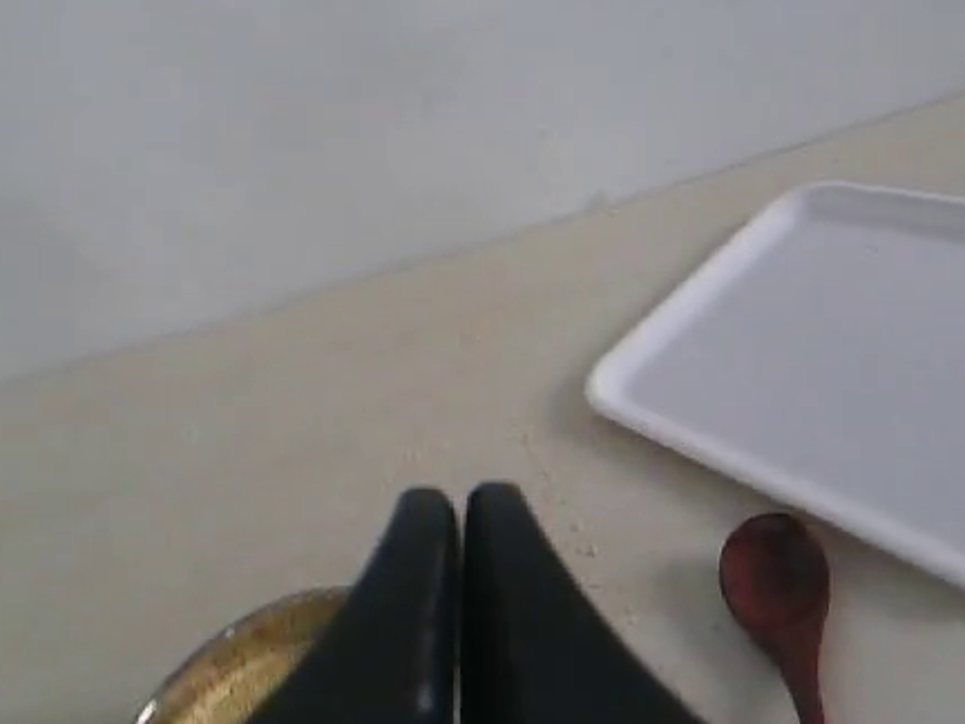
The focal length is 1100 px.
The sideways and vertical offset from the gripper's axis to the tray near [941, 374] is 21 cm right and 13 cm down.
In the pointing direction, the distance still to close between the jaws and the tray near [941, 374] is 33 cm.
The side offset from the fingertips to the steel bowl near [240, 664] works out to 9 cm left.
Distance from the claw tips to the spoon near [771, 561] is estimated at 32 cm.
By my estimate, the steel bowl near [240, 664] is 46 cm from the camera.
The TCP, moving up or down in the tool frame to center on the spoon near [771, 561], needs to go 17 cm down.
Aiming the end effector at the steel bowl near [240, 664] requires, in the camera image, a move down.
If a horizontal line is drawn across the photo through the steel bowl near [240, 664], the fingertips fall above it.
